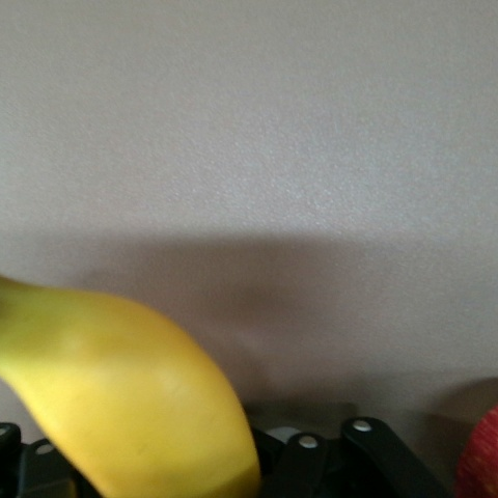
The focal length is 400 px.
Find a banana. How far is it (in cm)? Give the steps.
Pixel: (136, 405)
Opposite edges: (39, 424), (129, 301)
Span in the image = sqrt((129 - 39)**2 + (424 - 301)**2) = 152 px
Actual span ~ 3.4 cm
Distance from the camera = focal length * actual span / span in the image = 400 * 3.4 / 152 = 8.9 cm
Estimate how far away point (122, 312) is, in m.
0.097
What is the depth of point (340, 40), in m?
0.126
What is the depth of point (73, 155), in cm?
13.6
